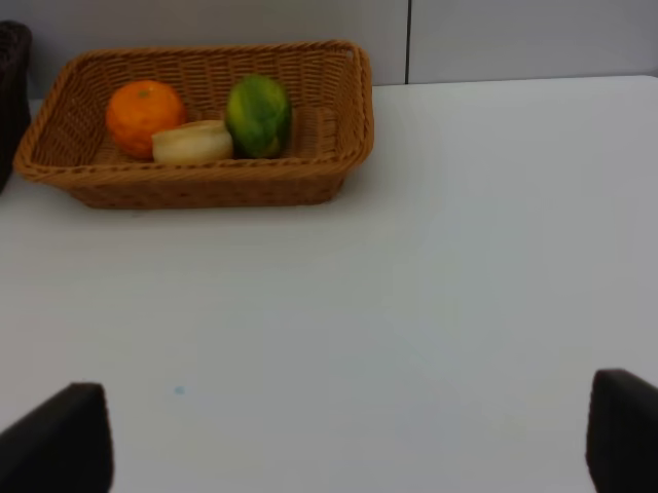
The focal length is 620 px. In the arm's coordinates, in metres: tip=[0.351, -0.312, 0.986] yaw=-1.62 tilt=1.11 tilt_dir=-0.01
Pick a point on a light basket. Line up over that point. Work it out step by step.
Light basket: pixel (195, 185)
Where the gripper would land: below the image
Offset right in the image ≈ -0.134 m
Offset up in the image ≈ 0.332 m
Image right, in the arm's axes = (cos(yaw), sin(yaw)) = (cos(-1.62), sin(-1.62)) = (-0.049, -0.999)
Image up, in the arm's axes = (-sin(yaw), cos(yaw)) = (0.999, -0.049)
Move = offset right × image right + offset up × image up = -0.134 × (-0.049, -0.999) + 0.332 × (0.999, -0.049) = (0.338, 0.118) m
New position = tip + move = (0.351, -0.312) + (0.338, 0.118) = (0.689, -0.194) m
Distance to move = √(0.338² + 0.118²) = 0.358 m
Lined up already (within 0.02 m)? 0.358 ≥ 0.02, so no
